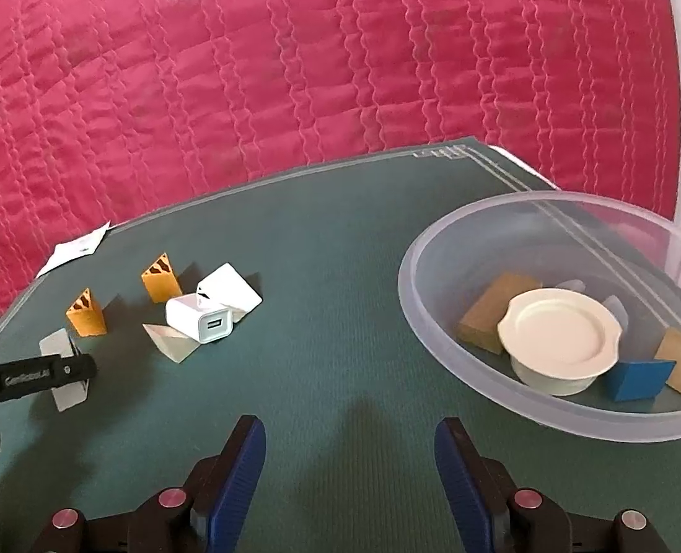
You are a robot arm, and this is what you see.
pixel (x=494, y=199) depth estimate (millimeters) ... 275
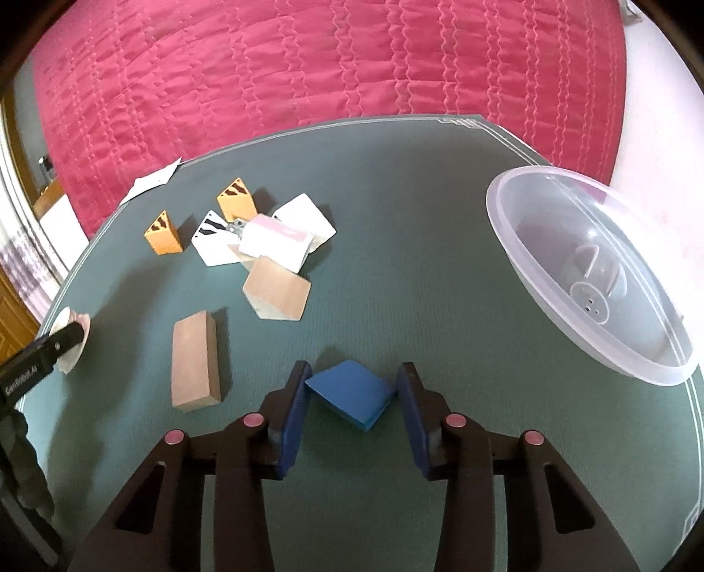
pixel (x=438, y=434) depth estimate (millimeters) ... 72
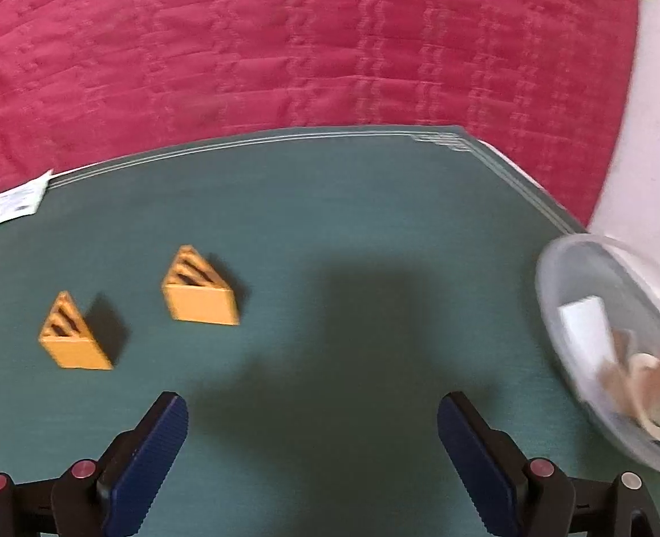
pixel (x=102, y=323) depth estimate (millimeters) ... 201
